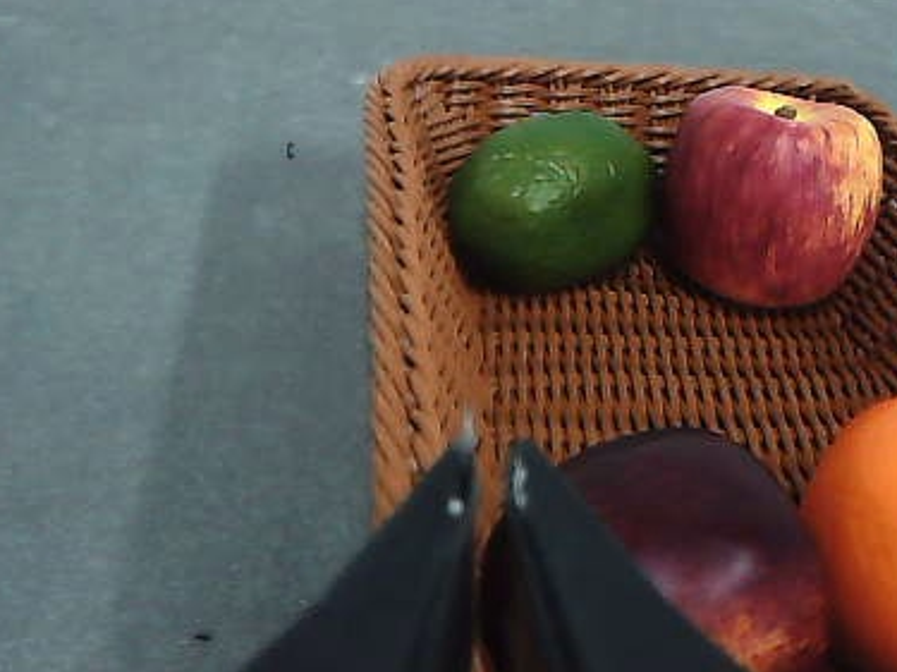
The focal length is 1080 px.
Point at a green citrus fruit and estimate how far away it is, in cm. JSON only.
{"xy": [553, 194], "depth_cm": 34.3}
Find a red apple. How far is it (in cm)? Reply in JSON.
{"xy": [771, 187], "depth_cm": 34.0}
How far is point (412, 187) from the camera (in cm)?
32.1
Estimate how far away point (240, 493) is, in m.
0.29
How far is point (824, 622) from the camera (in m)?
0.21
